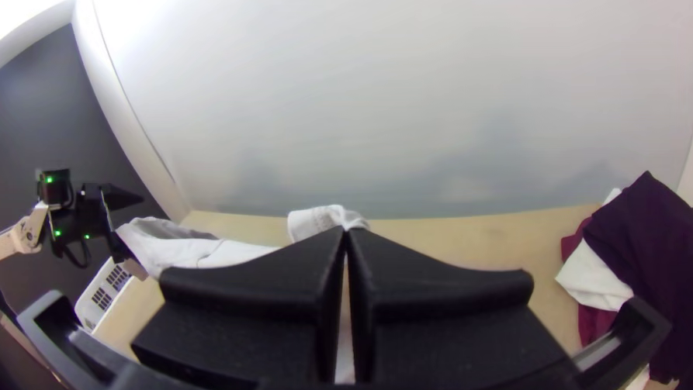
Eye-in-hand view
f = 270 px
Looking at this photo, what's the depth of the spot at 123,140 (millimeters)? Leave out the unit.
1136
Is the spot at 158,56 farther from the camera than the spot at 132,92?
no
Depth ordering question: the spot at 321,98 in front of the spot at 199,290 relative to the camera?
no
The spot at 153,209 is how far from the camera (millimeters)? Leave out the unit.
1439
Measure the spot at 158,56 to the spot at 132,92, straight line. Use millimeters. Leave out the unit.
362
Estimate how far the spot at 566,209 lies from the spot at 153,209 in the physical scene. Use millimeters. Leave out the unit.
1987
Quick one: depth of the spot at 566,209 (millimeters)? Leave out the unit.
334
